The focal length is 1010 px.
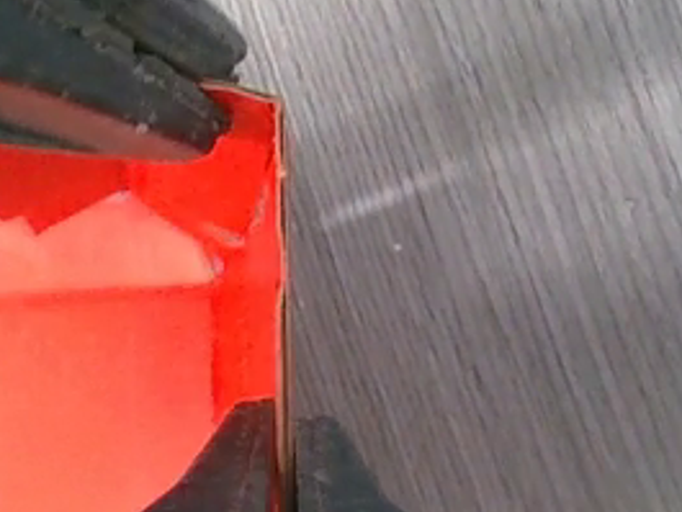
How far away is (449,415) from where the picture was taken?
0.225m

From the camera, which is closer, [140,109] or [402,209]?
[140,109]

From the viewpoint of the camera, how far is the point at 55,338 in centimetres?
24.3

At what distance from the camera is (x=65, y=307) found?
9.57 inches

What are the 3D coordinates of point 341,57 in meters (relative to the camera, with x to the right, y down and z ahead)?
(0.000, -0.045, 0.231)

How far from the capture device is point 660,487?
215 millimetres

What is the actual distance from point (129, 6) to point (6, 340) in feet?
0.531

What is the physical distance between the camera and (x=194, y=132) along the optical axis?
0.120 metres

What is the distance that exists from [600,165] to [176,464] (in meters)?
0.118

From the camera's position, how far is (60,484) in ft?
0.794

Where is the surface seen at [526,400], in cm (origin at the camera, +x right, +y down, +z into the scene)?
(4.0, 3.2, 22.1)

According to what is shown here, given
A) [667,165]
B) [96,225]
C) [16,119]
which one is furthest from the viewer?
[96,225]

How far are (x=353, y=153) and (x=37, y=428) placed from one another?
0.337ft

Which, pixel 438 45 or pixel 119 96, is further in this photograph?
pixel 438 45

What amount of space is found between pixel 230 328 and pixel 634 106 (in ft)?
0.327

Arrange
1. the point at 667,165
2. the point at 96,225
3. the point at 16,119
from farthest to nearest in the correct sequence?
1. the point at 96,225
2. the point at 667,165
3. the point at 16,119

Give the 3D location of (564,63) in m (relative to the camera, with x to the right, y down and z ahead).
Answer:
(0.048, -0.041, 0.220)

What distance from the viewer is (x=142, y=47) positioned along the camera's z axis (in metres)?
0.111

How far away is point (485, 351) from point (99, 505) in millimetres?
100

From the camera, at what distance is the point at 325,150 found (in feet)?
0.761

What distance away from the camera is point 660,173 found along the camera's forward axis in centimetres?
21.5

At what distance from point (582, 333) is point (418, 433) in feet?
0.139
